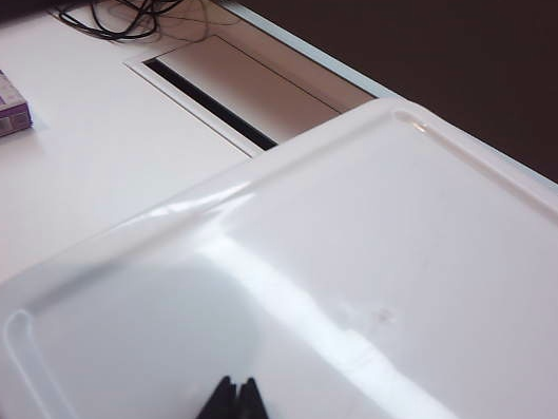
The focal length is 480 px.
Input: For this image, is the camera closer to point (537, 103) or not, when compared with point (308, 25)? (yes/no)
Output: yes
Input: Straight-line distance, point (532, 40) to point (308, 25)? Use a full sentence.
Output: Point (532, 40) and point (308, 25) are 20.9 cm apart.
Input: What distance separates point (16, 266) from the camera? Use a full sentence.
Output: The distance between the camera and point (16, 266) comes out to 30.5 cm.
